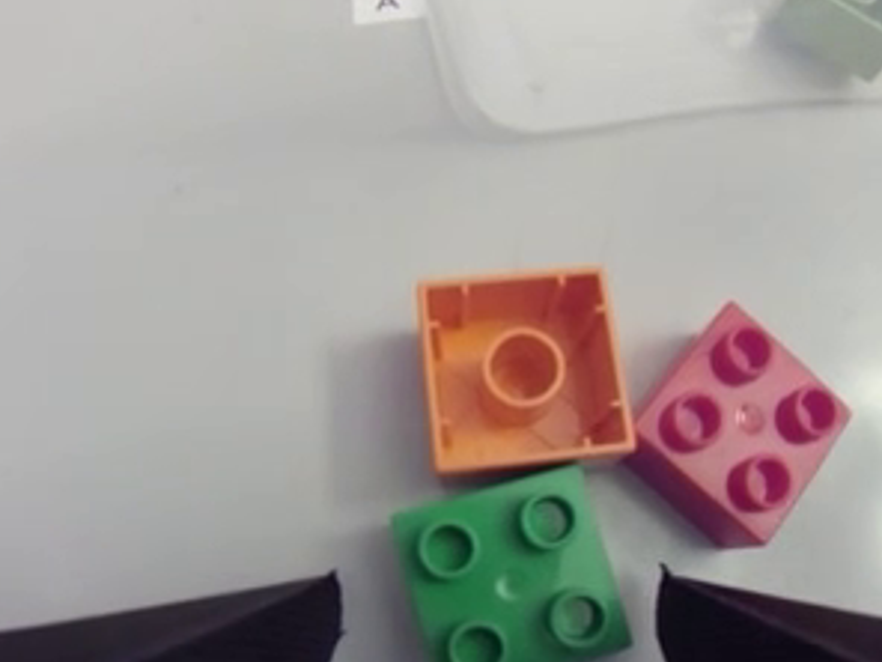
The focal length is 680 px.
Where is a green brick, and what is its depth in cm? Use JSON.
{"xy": [508, 577], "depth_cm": 10.2}
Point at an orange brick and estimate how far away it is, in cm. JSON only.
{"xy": [522, 368], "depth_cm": 11.2}
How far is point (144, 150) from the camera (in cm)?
13.7
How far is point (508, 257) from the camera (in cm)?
13.4
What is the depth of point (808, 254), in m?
0.14
